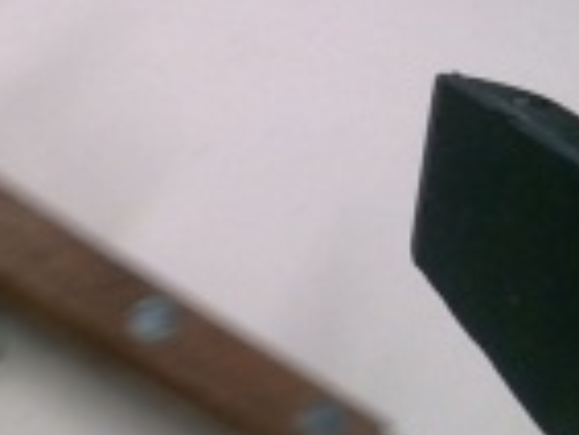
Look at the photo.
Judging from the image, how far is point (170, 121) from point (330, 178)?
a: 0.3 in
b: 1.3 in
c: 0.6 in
b
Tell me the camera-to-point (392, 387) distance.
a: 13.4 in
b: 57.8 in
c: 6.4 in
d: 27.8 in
c
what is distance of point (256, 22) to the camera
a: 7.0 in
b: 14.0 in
a
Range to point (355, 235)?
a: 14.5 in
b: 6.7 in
b
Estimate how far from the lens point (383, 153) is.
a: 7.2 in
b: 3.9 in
a
